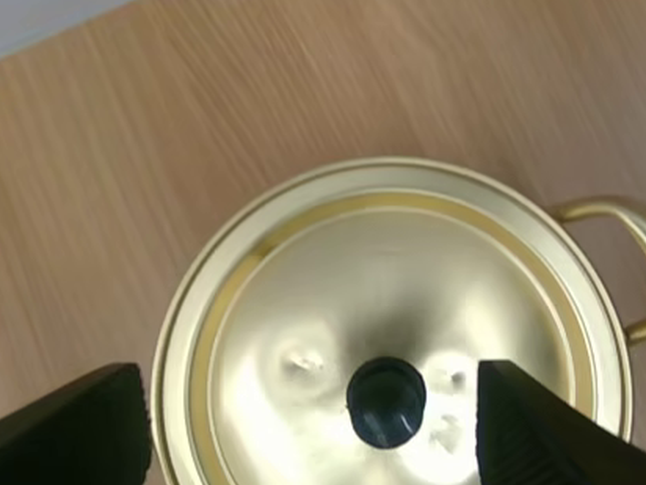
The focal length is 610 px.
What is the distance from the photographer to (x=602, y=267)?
0.916ft

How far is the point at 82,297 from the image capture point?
0.30 meters

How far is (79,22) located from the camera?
12.11 inches

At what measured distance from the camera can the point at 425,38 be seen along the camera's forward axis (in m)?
0.29

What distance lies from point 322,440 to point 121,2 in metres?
0.23

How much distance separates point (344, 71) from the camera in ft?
0.97

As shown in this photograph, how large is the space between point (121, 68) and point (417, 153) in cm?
15.0

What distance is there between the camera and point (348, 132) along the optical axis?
29.3 cm

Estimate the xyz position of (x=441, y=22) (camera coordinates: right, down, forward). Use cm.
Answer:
(5.8, -10.7, 29.2)

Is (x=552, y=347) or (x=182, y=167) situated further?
(x=182, y=167)

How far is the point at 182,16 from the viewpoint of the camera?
303mm

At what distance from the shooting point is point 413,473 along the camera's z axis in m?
0.21

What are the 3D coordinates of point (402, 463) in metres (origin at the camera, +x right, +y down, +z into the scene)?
(0.028, 0.078, 0.216)

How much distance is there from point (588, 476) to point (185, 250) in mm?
248

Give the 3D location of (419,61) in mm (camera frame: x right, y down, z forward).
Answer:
(47, -88, 292)

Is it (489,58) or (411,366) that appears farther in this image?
(489,58)

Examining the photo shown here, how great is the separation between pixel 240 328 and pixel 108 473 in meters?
0.12

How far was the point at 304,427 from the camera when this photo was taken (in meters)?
0.22

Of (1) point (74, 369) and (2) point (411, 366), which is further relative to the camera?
(1) point (74, 369)

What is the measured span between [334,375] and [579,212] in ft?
0.35

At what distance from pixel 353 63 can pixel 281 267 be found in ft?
0.39
